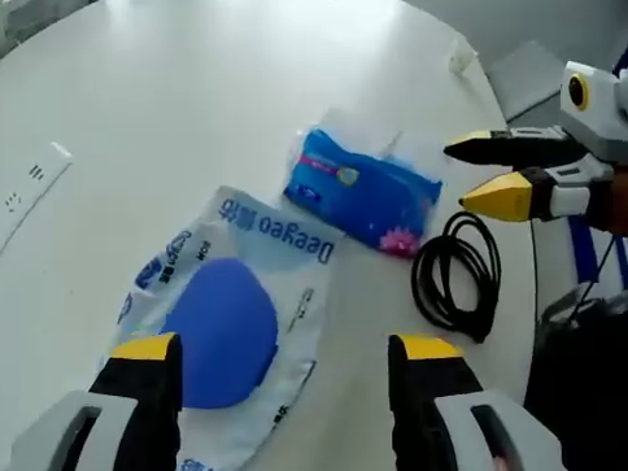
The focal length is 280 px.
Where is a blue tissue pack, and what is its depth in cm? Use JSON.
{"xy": [379, 201], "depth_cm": 23.7}
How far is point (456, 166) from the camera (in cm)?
32.5
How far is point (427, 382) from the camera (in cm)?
6.9
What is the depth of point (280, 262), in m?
0.205
